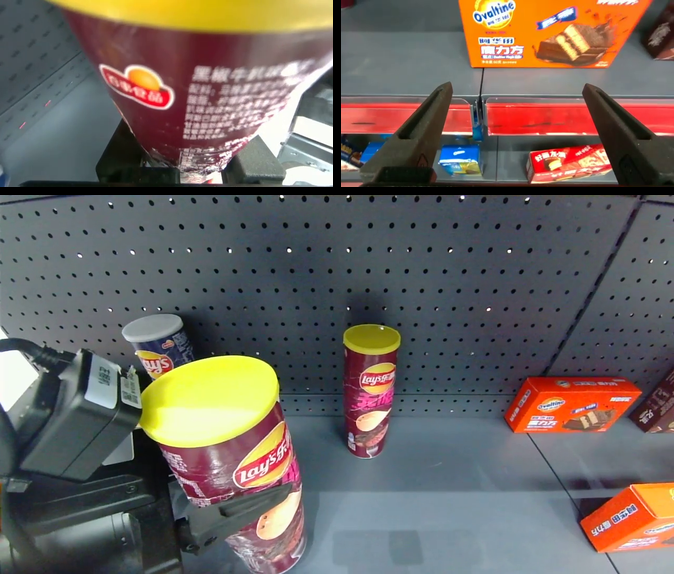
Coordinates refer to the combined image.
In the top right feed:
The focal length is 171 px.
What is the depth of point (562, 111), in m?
0.200
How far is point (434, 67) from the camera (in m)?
0.219
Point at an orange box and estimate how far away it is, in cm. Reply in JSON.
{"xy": [549, 31], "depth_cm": 19.2}
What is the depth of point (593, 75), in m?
0.223
